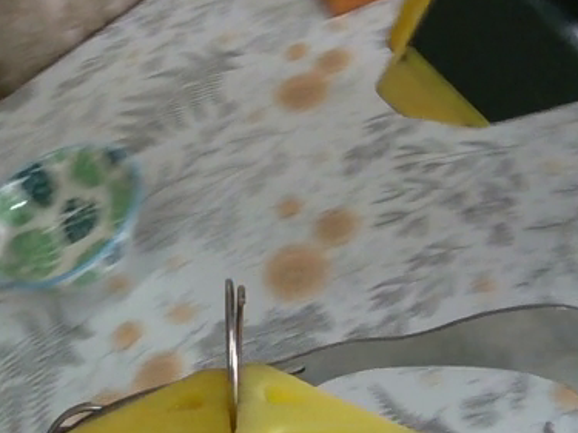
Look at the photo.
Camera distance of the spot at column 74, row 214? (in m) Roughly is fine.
I'd estimate 0.45 m.
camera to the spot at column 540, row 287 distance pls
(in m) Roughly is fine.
That's 0.35 m.
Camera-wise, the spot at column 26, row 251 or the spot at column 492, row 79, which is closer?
That would be the spot at column 492, row 79.
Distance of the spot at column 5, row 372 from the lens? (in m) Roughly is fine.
Depth: 0.39 m.
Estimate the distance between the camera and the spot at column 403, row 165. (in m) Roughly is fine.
It's 0.42 m away.
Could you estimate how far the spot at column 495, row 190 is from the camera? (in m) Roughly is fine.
Estimated at 0.40 m.
